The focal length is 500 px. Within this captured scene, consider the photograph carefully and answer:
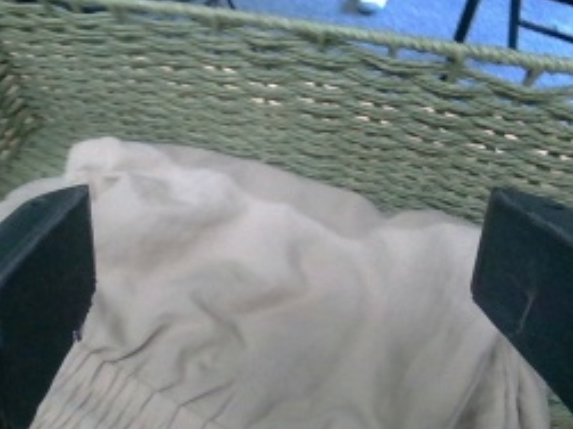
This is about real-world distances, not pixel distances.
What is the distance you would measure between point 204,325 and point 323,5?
4.730 feet

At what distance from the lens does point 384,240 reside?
255mm

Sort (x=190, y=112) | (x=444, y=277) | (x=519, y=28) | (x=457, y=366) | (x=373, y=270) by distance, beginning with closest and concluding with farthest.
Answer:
1. (x=457, y=366)
2. (x=444, y=277)
3. (x=373, y=270)
4. (x=190, y=112)
5. (x=519, y=28)

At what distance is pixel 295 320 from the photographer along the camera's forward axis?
235mm

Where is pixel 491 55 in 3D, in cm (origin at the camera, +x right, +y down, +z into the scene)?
(7.7, -6.1, 19.5)

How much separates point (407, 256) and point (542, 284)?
165 millimetres

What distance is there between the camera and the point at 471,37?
4.404ft

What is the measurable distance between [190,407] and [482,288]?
5.62 inches

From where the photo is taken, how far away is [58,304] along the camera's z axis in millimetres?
69

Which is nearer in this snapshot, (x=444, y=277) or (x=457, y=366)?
(x=457, y=366)

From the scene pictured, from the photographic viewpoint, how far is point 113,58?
0.873ft

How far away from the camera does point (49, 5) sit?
25.5 cm

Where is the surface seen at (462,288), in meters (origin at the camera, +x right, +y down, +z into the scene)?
(0.071, 0.030, 0.214)

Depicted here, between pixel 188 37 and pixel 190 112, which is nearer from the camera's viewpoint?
pixel 188 37

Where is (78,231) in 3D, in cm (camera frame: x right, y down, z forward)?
(-3.3, 0.3, 7.6)

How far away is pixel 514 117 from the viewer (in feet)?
0.693

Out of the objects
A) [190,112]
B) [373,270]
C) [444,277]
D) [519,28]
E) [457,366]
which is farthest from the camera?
[519,28]

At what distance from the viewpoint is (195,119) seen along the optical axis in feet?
0.935

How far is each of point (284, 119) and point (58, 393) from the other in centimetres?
16.5

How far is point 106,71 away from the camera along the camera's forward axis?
0.914 ft

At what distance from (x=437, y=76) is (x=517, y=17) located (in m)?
1.074

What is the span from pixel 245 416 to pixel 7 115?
255 millimetres

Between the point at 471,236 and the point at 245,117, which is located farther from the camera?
the point at 245,117
